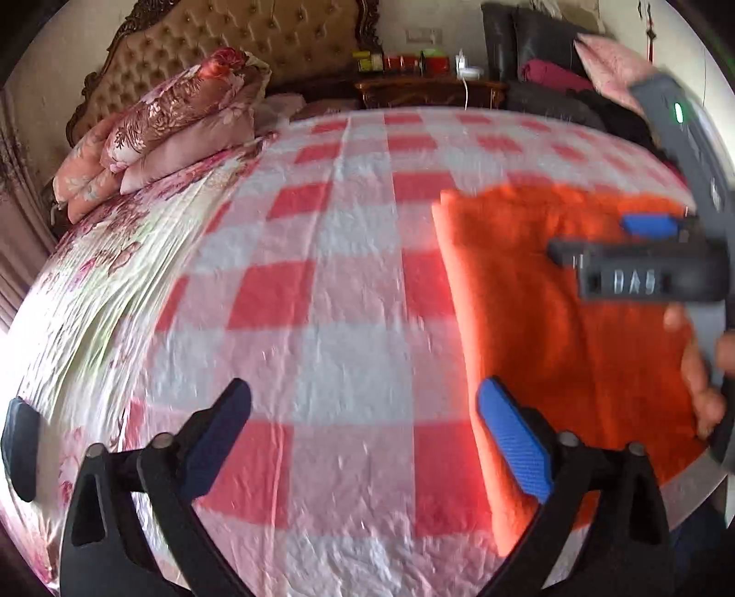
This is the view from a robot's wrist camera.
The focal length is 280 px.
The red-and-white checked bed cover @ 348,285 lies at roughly 17.4 centimetres from the camera.
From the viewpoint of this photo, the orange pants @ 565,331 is 12.5 centimetres away.
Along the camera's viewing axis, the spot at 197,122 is 68.0 centimetres out.
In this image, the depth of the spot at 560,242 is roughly 14.4 centimetres.
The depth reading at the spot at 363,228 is 20.6 centimetres.
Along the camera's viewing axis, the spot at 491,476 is 9.3 centimetres out.
